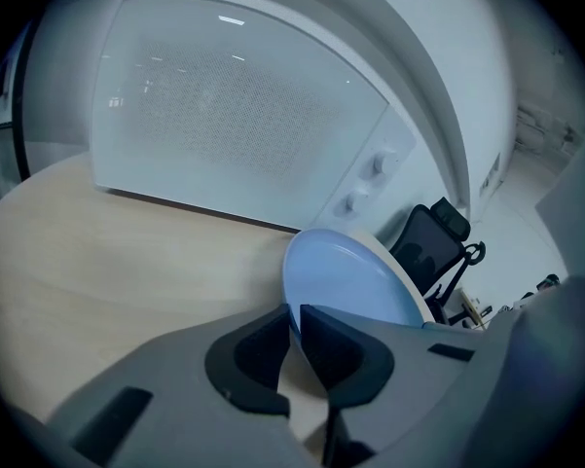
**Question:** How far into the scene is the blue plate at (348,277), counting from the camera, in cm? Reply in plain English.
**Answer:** Looks like 20.1 cm.

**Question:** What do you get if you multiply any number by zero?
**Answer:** Zero

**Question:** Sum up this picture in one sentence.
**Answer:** A gripper with black fingertips is over a light wood tabletop, near a blue plate and a white microwave-like appliance with two knobs.

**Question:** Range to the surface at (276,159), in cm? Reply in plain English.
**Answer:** About 16.7 cm.

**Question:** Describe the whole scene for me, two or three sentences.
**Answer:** A wide fisheye view looks past a two-fingered gripper onto a pale wood table. A light blue plate sits near the table edge, in front of a white appliance with a dotted glass front and two knobs. The room behind has white walls and a pale floor.

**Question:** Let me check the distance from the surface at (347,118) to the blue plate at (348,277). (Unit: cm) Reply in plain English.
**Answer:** About 21.5 cm.

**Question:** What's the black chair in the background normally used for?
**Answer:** Sitting on, usually at a desk

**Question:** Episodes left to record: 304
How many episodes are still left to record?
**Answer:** There are 304 episodes left to record.

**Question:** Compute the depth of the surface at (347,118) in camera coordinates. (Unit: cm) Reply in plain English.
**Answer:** About 14.7 cm from the camera.

